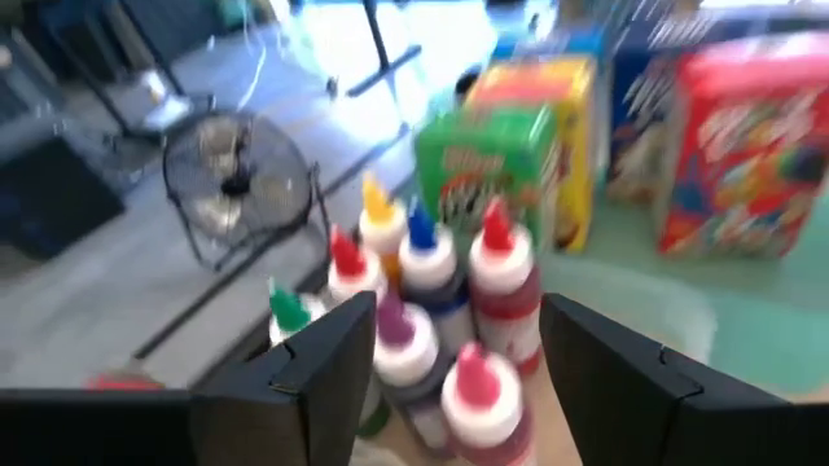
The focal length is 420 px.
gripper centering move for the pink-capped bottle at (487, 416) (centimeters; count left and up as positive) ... (-1, -5)
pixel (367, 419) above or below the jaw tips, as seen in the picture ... below
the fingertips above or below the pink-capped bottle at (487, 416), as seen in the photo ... above
